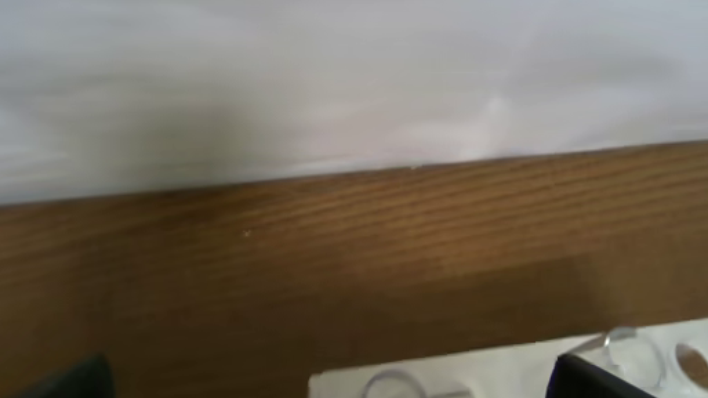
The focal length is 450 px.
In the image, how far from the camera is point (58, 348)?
220 mm

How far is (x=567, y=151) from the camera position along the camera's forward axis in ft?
1.081

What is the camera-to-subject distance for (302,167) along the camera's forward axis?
0.942ft

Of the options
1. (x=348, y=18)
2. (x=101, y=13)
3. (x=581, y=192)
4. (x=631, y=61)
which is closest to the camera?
(x=101, y=13)

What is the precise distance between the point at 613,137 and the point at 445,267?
0.536ft

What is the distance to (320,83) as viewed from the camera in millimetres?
232

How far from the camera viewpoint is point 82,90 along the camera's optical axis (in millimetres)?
206

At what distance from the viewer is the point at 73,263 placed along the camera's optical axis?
0.245 metres

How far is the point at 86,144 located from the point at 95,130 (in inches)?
0.55

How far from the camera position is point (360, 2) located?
0.198m

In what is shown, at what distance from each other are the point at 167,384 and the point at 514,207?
0.760 feet

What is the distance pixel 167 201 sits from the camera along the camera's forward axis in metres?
0.273

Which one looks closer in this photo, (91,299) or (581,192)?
(91,299)

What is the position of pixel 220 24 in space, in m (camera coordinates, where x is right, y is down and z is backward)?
(-0.058, -0.075, -0.192)

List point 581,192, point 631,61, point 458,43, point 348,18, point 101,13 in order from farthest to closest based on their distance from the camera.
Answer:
1. point 581,192
2. point 631,61
3. point 458,43
4. point 348,18
5. point 101,13

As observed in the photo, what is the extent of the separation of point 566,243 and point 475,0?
0.163 meters

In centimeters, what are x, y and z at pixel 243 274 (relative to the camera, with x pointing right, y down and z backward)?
(-6.4, 4.3, -25.3)

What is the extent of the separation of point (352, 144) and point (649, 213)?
207 mm

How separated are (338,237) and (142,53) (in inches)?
5.68

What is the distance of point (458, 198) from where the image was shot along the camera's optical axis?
297mm

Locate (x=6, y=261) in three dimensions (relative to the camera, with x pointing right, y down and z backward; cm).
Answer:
(-19.9, 3.6, -24.2)

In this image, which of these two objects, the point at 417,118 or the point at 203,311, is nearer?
the point at 203,311

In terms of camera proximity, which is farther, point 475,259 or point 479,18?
point 475,259
